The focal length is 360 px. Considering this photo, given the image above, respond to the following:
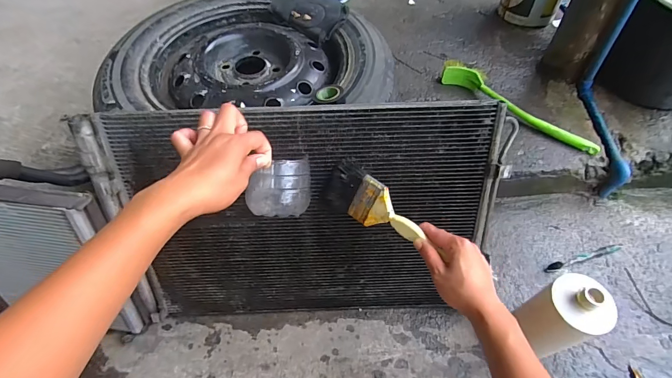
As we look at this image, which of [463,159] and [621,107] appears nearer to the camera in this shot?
[463,159]

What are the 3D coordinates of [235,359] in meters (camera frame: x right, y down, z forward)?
(-0.174, 0.293, 0.612)

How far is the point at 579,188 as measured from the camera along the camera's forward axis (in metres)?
0.800

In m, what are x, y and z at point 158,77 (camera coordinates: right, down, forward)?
(-0.339, -0.214, 0.683)

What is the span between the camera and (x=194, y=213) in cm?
31.5

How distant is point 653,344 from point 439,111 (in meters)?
0.572

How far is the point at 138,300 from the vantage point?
601 mm

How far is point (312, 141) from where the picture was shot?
495 millimetres

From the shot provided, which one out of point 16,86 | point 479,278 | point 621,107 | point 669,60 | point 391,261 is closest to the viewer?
point 479,278

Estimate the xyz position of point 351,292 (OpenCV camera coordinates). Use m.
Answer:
(0.027, 0.184, 0.633)

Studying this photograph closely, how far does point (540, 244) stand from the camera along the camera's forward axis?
736mm

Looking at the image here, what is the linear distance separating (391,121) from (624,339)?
572 millimetres

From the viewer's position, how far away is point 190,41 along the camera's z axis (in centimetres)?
76.4

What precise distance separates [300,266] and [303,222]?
9.8 cm

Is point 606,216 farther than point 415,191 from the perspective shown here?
Yes

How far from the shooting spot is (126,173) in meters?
0.512

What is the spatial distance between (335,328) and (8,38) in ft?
4.173

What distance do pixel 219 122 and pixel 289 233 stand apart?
0.815 ft

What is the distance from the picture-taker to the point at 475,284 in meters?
0.401

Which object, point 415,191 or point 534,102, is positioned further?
point 534,102

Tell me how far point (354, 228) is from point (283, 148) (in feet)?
0.567

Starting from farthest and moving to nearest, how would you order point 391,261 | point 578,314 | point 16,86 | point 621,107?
point 16,86, point 621,107, point 391,261, point 578,314

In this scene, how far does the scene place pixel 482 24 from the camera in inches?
42.23
